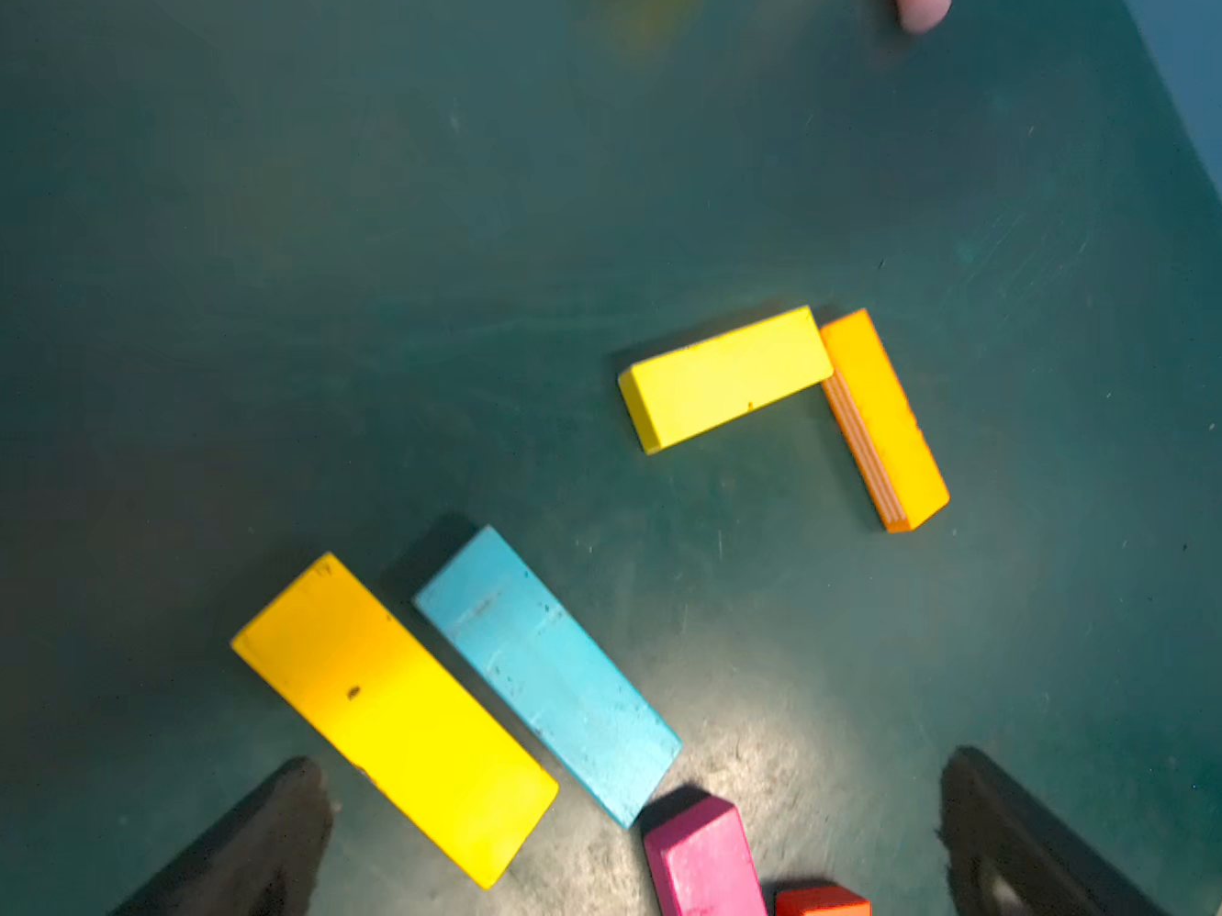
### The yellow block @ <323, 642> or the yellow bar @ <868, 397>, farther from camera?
The yellow bar.

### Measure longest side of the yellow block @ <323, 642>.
~9cm.

